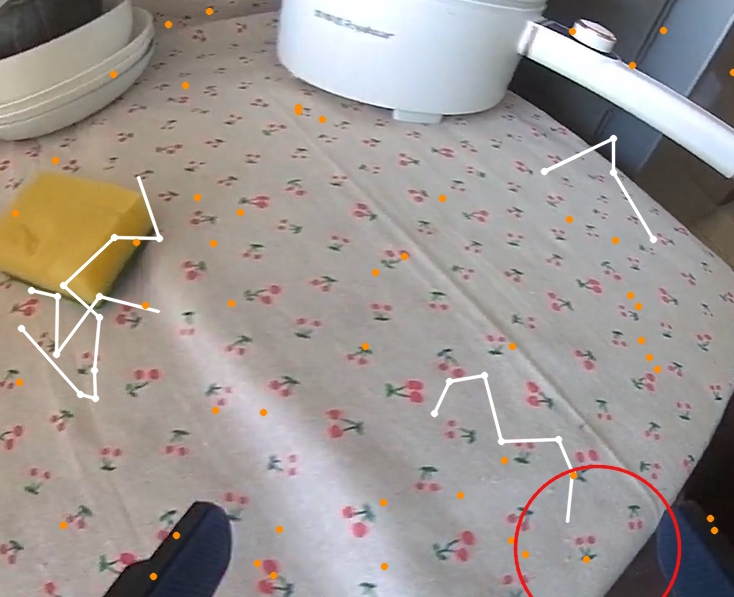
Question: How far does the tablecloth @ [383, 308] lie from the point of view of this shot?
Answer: Maybe 10.3 inches.

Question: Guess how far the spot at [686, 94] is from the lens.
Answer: That's 16.9 inches.

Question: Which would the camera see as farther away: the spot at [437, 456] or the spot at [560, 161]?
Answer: I'd go with the spot at [560, 161].

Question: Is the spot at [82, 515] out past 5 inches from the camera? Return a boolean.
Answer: True

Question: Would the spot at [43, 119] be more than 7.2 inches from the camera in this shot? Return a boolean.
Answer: True

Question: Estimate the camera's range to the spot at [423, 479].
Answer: Close to 7.9 inches.

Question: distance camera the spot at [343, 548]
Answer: It's roughly 7.2 inches from the lens.

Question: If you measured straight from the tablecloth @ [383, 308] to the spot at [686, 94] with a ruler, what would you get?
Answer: Around 16.8 inches, point to point.

